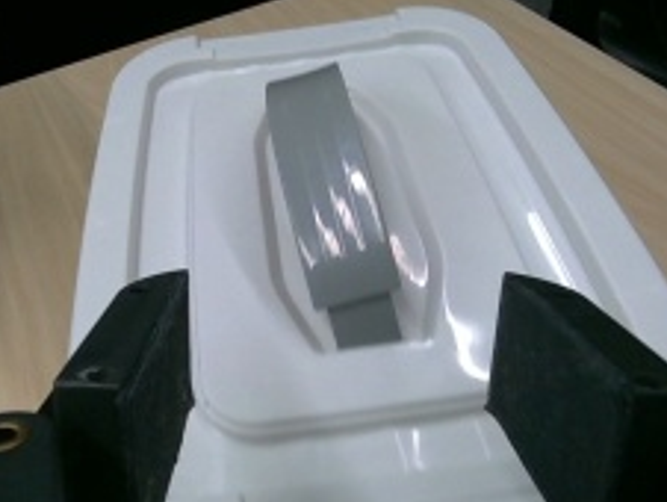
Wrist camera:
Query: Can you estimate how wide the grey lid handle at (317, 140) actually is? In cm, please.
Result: approximately 2.5 cm
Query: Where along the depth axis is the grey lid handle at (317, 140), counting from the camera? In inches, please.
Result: approximately 7.9 in
